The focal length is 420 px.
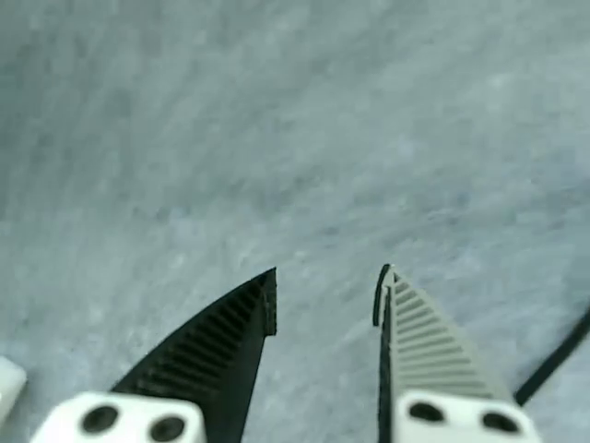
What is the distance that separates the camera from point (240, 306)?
0.363 ft

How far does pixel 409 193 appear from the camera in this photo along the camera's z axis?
15.1 cm

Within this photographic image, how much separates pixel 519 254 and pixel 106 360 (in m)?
0.18

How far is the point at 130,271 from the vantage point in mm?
168

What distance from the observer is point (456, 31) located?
133mm

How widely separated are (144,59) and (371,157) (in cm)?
8.5

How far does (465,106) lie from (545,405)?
135mm

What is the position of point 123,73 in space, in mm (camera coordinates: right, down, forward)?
(-59, -50, 143)

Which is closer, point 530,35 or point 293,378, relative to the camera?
point 530,35

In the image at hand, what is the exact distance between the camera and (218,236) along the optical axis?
0.527ft

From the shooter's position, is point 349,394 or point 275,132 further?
point 349,394

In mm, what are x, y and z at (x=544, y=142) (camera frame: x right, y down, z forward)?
(85, -27, 142)

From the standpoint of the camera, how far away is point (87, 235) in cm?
16.4

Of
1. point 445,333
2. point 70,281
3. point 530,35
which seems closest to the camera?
point 445,333

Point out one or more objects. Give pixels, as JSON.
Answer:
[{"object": "black cable", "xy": [553, 361]}]

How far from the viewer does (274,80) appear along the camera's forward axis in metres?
0.14

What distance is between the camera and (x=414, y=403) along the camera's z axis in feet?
0.25

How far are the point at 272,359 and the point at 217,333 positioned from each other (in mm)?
86
